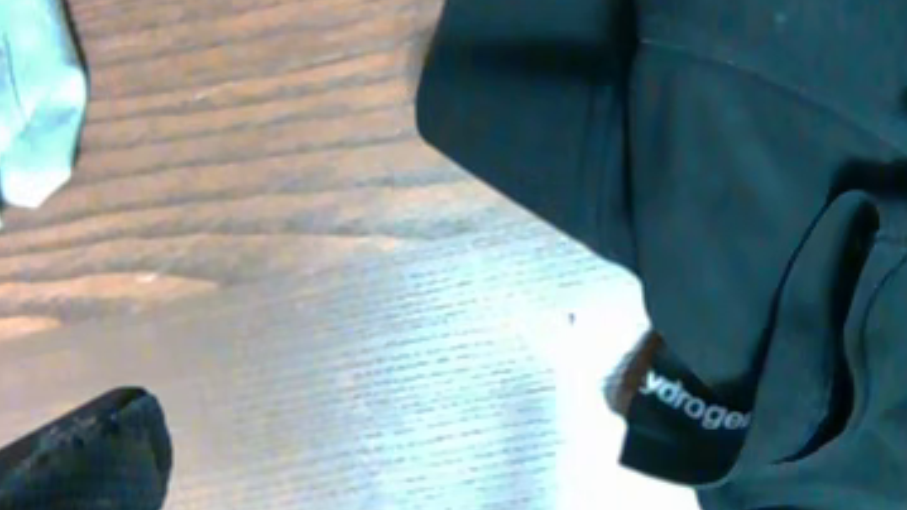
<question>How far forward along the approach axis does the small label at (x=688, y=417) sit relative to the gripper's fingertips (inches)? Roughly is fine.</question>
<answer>6 inches ahead.</answer>
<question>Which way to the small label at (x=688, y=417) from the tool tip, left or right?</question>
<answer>For the small label at (x=688, y=417), it's right.</answer>
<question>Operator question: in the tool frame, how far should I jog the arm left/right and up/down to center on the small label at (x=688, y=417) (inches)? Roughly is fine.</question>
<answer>Shift 2 inches right and 6 inches down.</answer>
